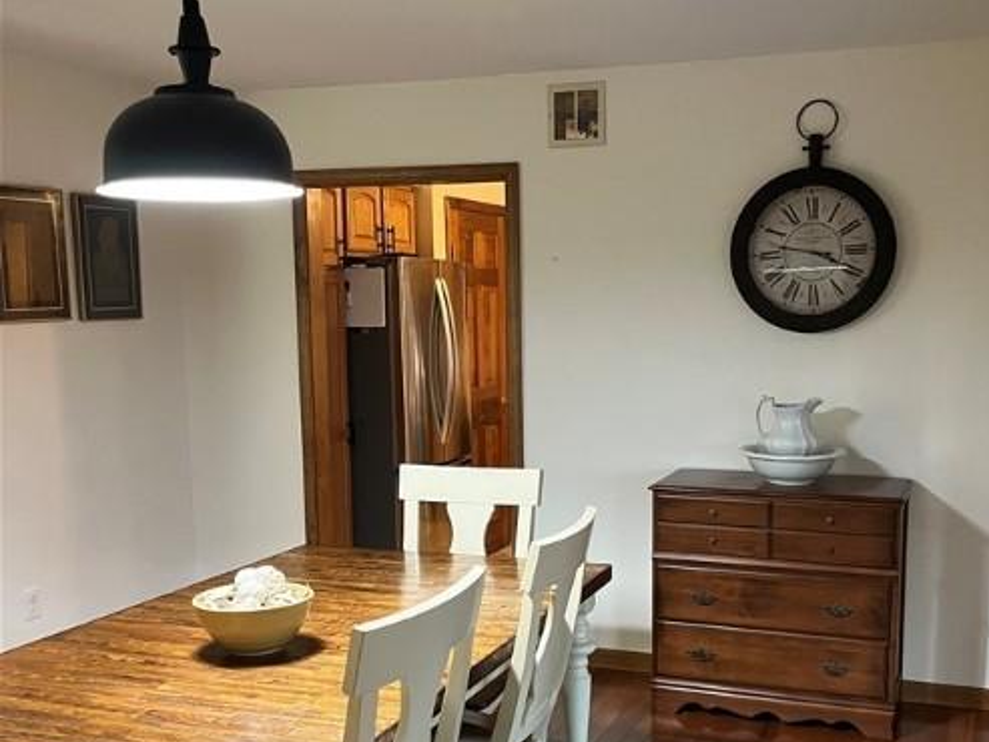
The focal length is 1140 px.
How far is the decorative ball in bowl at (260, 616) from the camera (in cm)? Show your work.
Edges: (192, 600), (313, 600)
Actual size ≈ 25.4 cm
Size in pixels = 313 − 192 = 121 px
Distance = focal length × actual size ÷ size in pixels = 1140 × 25.4 ÷ 121 = 239.3 cm
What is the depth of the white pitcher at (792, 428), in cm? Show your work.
Edges: (755, 424), (814, 425)
Actual size ≈ 20.9 cm
Size in pixels = √((814 − 755)² + (425 − 424)²) = 59 px
Distance = focal length × actual size ÷ size in pixels = 1140 × 20.9 ÷ 59 = 403.8 cm
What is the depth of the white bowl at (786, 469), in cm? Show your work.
Edges: (744, 453), (838, 458)
Actual size ≈ 33.5 cm
Size in pixels = √((838 − 744)² + (458 − 453)²) = 94 px
Distance = focal length × actual size ÷ size in pixels = 1140 × 33.5 ÷ 94 = 406.3 cm
